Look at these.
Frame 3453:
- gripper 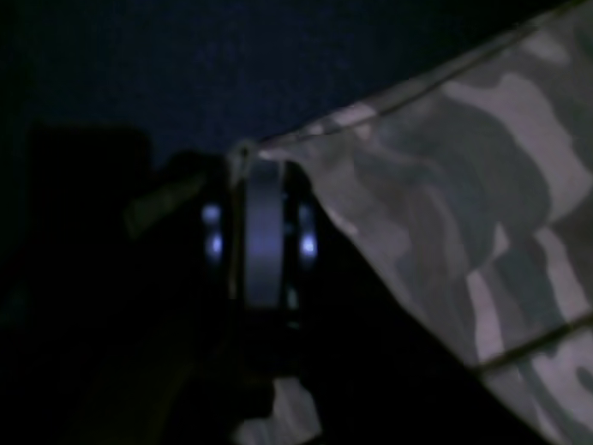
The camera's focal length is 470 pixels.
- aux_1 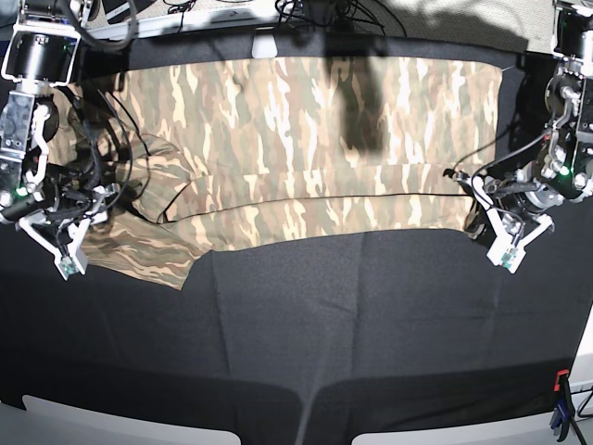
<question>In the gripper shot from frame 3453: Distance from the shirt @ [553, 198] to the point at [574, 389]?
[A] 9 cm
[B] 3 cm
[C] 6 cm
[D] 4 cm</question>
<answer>[C] 6 cm</answer>
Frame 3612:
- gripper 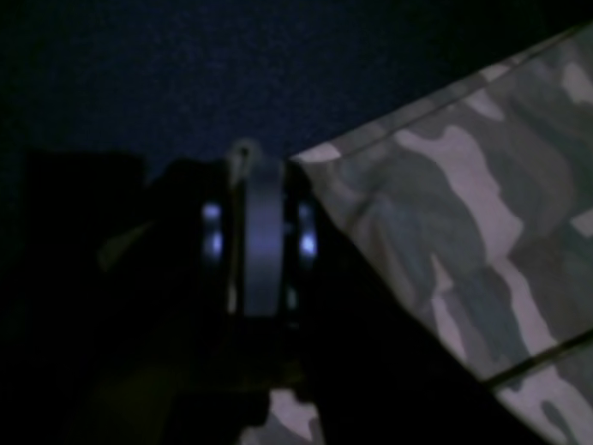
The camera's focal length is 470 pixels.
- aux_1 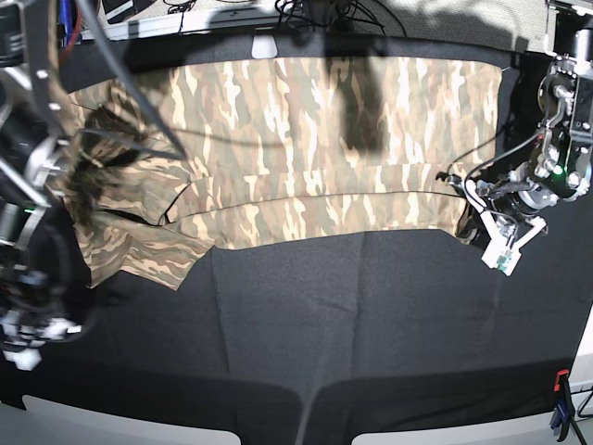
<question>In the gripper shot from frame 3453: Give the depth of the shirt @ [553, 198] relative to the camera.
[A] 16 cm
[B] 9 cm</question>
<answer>[A] 16 cm</answer>
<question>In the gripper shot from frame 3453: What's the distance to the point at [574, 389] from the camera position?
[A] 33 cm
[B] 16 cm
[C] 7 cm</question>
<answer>[B] 16 cm</answer>
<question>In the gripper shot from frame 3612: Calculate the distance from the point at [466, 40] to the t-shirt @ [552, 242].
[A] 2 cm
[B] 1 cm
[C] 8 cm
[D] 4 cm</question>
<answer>[C] 8 cm</answer>
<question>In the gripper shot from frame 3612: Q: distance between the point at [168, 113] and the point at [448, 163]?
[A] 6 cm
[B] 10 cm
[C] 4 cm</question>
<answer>[B] 10 cm</answer>
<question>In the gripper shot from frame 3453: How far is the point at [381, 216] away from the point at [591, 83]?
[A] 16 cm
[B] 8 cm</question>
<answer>[B] 8 cm</answer>
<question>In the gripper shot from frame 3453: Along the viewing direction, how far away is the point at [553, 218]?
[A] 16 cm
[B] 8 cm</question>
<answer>[A] 16 cm</answer>
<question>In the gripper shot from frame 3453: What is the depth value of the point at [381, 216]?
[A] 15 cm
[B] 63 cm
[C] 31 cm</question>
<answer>[A] 15 cm</answer>
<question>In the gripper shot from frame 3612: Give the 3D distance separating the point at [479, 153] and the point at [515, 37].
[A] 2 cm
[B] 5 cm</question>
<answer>[B] 5 cm</answer>
